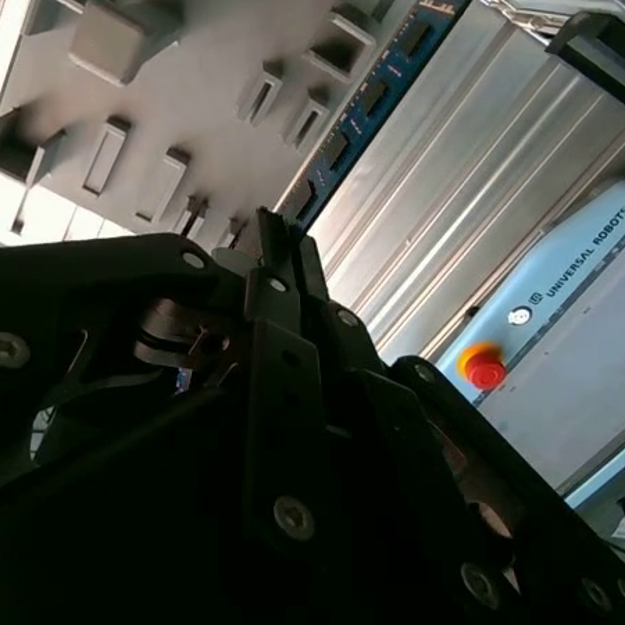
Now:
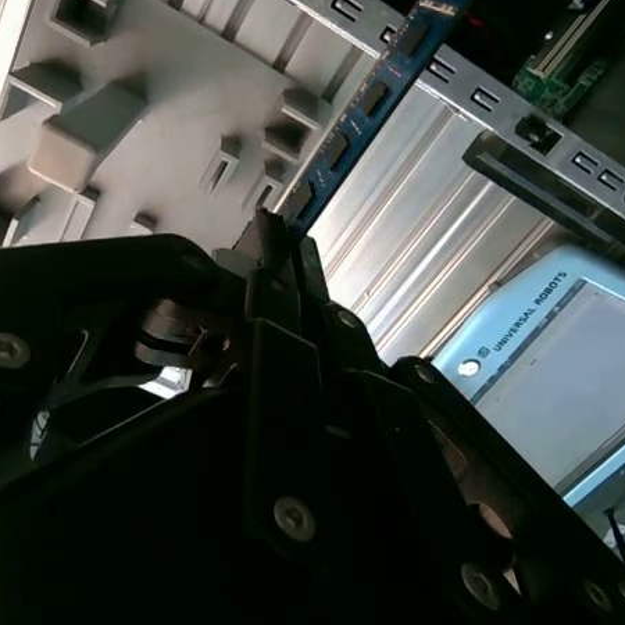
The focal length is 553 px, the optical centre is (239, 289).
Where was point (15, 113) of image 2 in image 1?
[43, 31]
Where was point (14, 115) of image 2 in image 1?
[42, 34]
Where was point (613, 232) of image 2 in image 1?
out of view
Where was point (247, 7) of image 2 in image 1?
out of view
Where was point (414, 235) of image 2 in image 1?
[463, 173]
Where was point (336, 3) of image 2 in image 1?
out of view
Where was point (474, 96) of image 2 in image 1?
out of view
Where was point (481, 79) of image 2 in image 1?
out of view
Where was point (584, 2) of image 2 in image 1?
out of view
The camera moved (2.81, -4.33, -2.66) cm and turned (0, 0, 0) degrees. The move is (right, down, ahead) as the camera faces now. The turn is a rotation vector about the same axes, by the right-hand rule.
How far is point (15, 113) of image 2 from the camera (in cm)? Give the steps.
In image 1: (43, 31)
Lens distortion: small
With the camera's turn undone = (43, 31) rotated by (0, 0, 0) degrees = (43, 31)
Shift in y = 31 - 113 = -82 px
Pixels from centre = 31 - 289 = -258 px
Depth = (focal length * move down - pixels from centre * move ahead) / shift = (553 * (-4.33) - (-258) * (-2.66)) / (-82) = (-2394.49 - 686.28) / (-82) = -3080.77 / (-82) = 37.6 cm
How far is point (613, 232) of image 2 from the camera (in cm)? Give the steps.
In image 1: out of view, so can't triangulate
Estimated depth ~ 26.3 cm
